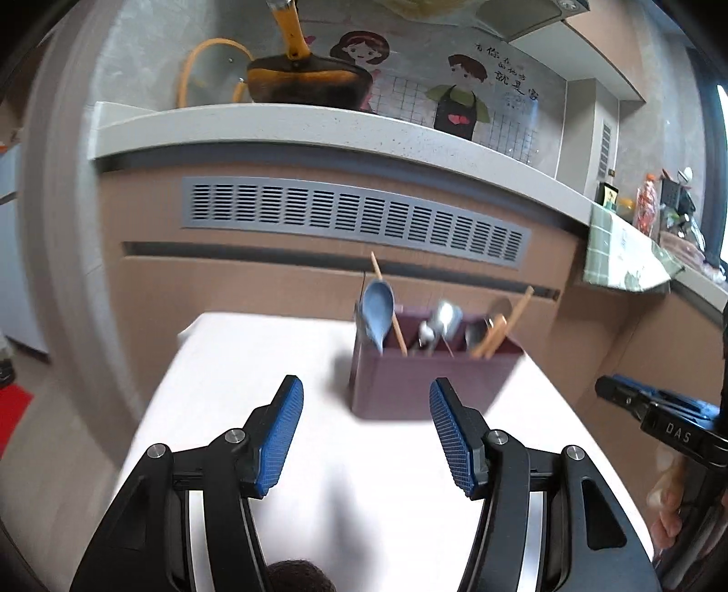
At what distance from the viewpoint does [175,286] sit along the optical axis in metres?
0.397

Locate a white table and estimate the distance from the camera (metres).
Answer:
(273, 364), 0.350 metres

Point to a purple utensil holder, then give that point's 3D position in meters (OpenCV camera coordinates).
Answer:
(419, 378), at (0.053, 0.069, 0.263)

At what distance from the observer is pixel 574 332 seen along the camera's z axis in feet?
1.905

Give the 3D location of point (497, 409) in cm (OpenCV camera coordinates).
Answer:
(18.3, 14.0, 33.6)

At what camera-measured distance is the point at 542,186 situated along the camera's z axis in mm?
378

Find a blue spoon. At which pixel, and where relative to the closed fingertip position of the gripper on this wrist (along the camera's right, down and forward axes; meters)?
(378,314), offset (0.015, -0.027, 0.172)

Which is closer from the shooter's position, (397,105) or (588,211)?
(588,211)

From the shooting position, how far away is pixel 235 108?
272mm

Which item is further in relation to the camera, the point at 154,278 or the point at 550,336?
the point at 550,336

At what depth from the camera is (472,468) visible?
67 millimetres

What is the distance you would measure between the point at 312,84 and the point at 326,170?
0.857ft

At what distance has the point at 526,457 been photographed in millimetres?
64

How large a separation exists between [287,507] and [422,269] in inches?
15.27

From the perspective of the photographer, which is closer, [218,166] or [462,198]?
[218,166]

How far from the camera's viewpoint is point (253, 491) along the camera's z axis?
6.2cm

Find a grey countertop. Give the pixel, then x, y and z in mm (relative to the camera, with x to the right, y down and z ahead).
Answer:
(296, 125), at (-88, -236, 302)

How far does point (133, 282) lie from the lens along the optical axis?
37.7 centimetres

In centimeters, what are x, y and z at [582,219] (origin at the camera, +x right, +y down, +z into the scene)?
(43.4, -17.5, 41.4)

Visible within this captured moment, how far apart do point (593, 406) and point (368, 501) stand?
0.949m

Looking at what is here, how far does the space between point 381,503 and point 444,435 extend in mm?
168

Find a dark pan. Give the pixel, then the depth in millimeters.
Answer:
(305, 80), 406 millimeters

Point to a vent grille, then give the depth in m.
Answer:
[355,219], 0.396 m
